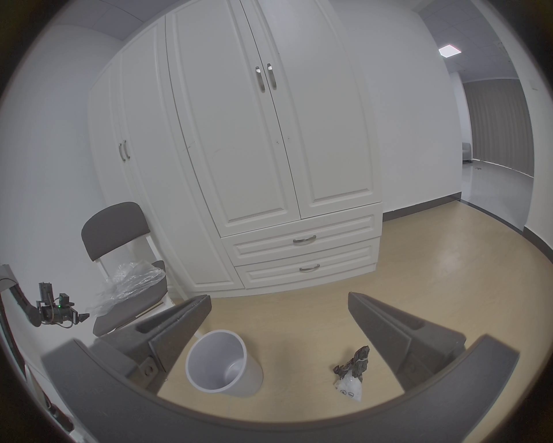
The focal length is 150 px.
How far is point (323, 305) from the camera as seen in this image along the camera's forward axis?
0.704m

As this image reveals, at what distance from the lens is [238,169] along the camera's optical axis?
22.89 inches

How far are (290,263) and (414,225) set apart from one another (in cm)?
120.2

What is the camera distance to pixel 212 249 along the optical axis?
29.23 inches

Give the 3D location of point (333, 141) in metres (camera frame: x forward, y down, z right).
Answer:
(0.523, -0.317, 0.227)

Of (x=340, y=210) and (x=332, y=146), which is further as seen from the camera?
(x=340, y=210)

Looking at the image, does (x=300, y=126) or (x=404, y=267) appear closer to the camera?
(x=300, y=126)

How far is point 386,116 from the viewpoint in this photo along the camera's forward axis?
34.35 inches

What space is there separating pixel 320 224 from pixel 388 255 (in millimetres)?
634

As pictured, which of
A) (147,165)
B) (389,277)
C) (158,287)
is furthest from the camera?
(389,277)

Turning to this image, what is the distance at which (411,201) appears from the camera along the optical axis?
1140 millimetres

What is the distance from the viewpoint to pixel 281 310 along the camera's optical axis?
0.740 metres

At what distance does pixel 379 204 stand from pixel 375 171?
15.7 centimetres

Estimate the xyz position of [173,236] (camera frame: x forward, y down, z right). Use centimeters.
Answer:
(72.1, 7.7, -56.9)

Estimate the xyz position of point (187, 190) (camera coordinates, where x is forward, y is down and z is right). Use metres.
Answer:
(0.618, -0.145, -0.411)

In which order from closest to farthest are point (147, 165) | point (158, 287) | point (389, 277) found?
point (158, 287) < point (147, 165) < point (389, 277)

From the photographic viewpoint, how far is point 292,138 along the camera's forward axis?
527 millimetres

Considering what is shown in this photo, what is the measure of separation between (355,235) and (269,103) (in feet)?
2.254

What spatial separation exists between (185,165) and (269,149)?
0.375m

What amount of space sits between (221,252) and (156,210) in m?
0.423

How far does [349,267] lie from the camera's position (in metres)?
0.767

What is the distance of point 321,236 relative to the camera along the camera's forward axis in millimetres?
682

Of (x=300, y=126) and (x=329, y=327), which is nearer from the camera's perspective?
(x=300, y=126)
